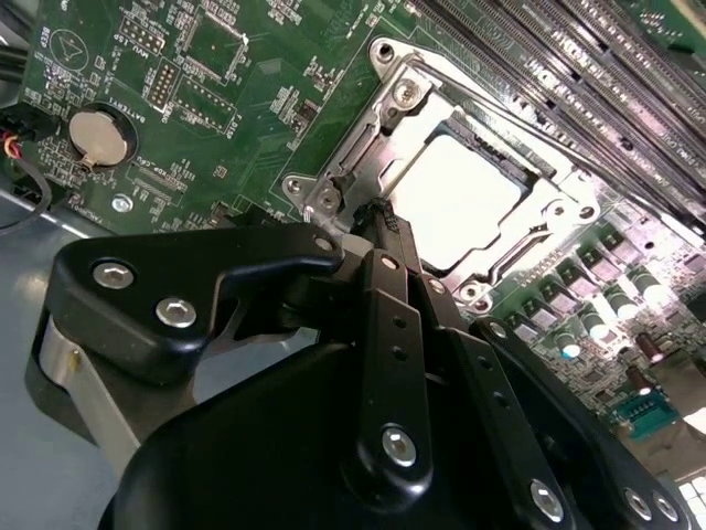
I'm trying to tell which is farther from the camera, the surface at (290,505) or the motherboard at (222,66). That's the motherboard at (222,66).
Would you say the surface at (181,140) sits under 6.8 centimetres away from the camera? No.
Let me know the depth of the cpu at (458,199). I'd estimate 15.5 centimetres.
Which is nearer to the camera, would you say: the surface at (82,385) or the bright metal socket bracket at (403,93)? The surface at (82,385), by the look of it.
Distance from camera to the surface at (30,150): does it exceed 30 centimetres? No.
